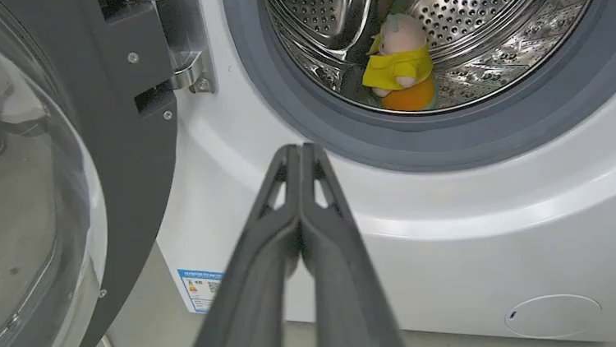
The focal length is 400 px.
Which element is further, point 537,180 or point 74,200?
point 537,180

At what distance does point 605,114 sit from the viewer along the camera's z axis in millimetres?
350

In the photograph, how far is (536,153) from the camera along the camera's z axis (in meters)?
0.384

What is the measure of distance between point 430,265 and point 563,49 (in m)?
0.264

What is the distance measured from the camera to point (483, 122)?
40.9 cm

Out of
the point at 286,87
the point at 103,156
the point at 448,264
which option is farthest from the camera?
the point at 448,264

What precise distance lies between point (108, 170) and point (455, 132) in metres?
0.327

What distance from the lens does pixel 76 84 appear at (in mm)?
279

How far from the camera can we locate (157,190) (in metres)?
0.370

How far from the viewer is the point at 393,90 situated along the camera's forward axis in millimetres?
573

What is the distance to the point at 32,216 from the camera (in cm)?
29.1

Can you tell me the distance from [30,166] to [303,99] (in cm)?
23.3

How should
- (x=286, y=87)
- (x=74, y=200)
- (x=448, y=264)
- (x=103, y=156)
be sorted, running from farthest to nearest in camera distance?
(x=448, y=264) → (x=286, y=87) → (x=103, y=156) → (x=74, y=200)

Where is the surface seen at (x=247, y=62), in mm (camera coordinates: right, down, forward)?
(-56, -101, 371)

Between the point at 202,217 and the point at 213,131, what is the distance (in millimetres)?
113

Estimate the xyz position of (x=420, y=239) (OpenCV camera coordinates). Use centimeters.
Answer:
(12.4, 7.3, 44.6)

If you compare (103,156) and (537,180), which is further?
(537,180)

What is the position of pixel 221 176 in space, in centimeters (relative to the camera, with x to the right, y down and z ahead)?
(-9.4, 0.4, 43.7)

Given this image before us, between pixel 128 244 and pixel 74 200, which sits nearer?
pixel 74 200

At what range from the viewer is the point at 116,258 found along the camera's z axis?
35.4cm

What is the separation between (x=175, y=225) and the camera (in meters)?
0.493

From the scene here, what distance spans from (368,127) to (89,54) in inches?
10.62
